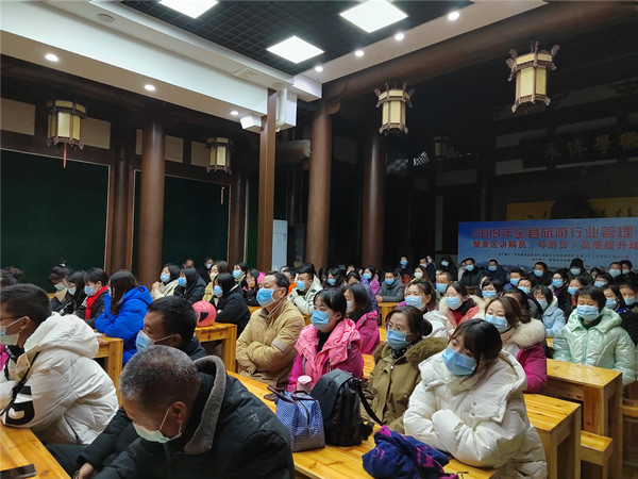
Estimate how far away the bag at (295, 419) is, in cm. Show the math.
Edge pixels: (270, 387), (301, 451)
Real span: about 30.4 cm
Span in the image = sqrt((301 - 270)^2 + (451 - 387)^2) = 71 px
Focal length: about 420 px
Depth = focal length * real span / span in the image = 420 * 30.4 / 71 = 179.8 cm
